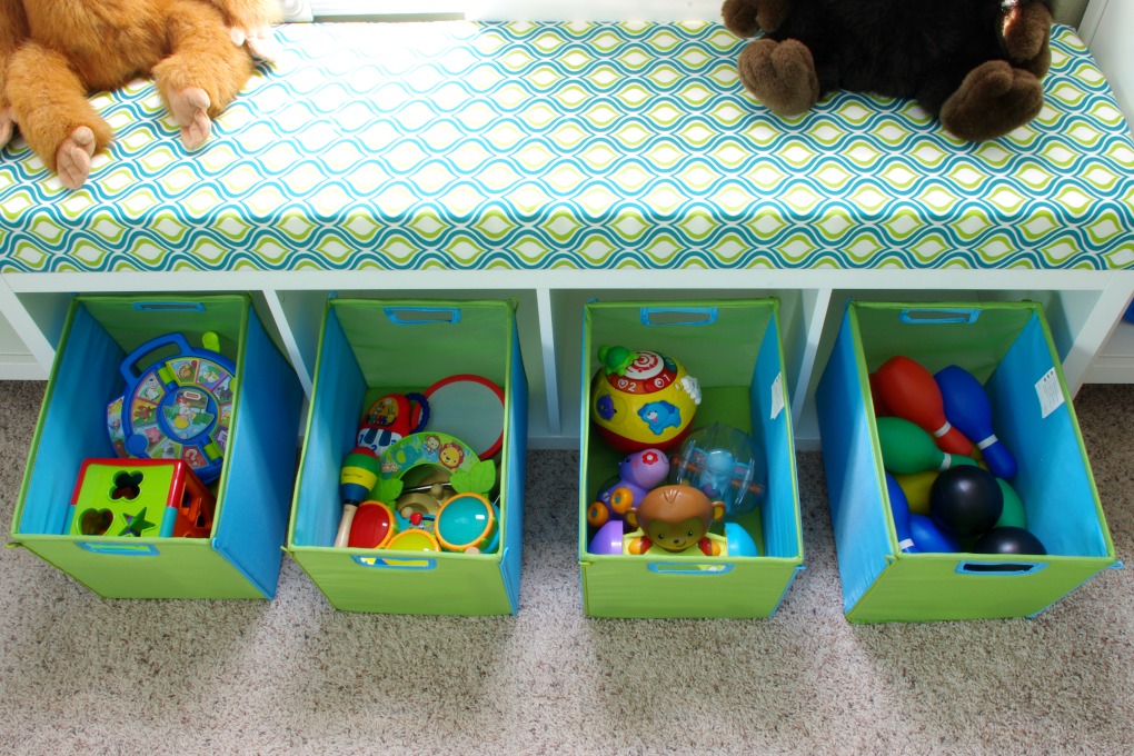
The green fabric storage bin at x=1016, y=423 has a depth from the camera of 2.16 metres.
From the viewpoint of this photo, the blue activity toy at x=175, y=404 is 2.23 metres away.
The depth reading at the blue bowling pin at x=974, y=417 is 2.15 metres.
